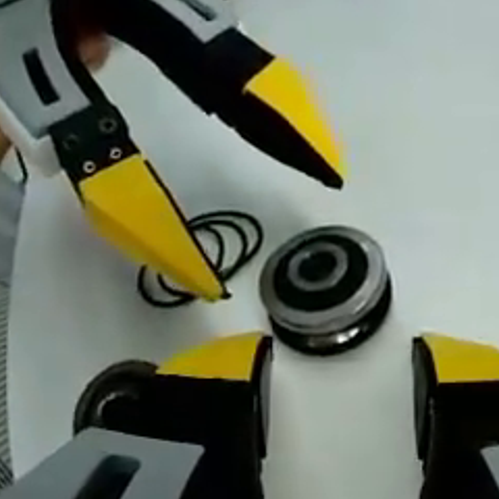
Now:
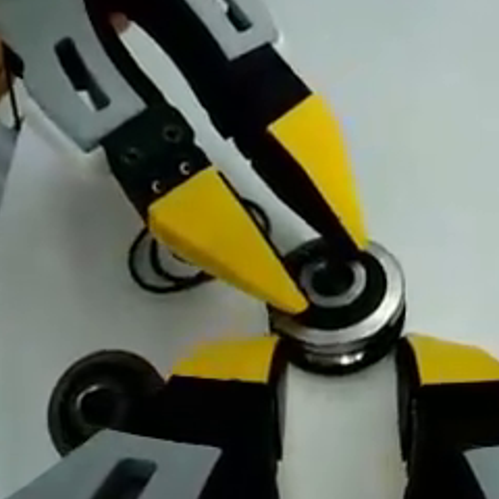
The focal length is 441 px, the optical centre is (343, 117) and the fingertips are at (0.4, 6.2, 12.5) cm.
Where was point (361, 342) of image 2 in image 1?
[348, 321]
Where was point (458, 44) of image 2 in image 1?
[431, 39]
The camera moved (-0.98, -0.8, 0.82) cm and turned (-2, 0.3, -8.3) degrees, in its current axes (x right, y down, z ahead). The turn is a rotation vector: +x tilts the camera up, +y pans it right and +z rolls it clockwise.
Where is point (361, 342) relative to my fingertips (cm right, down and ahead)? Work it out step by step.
Same point in image 1: (348, 321)
Lens distortion: too large to triangulate
Depth by eye ~ 10.8 cm
Right of the camera ~ 0.5 cm
Down from the camera ~ 6.0 cm
From the fingertips = (right, down, depth) - fingertips = (0.5, 6.0, 10.8) - (0.4, 6.2, 12.5) = (0.1, -0.2, -1.7) cm
Would closing now pinch that exact spot? yes
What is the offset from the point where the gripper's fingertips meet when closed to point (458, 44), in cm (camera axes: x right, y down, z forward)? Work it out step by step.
Same point in image 1: (431, 39)
Lens distortion: too large to triangulate
Depth by eye ~ 28.9 cm
Right of the camera ~ 7.8 cm
Down from the camera ~ -5.0 cm
From the fingertips = (right, down, depth) - fingertips = (7.8, -5.0, 28.9) - (0.4, 6.2, 12.5) = (7.4, -11.2, 16.4) cm
Would closing now pinch that exact spot? no
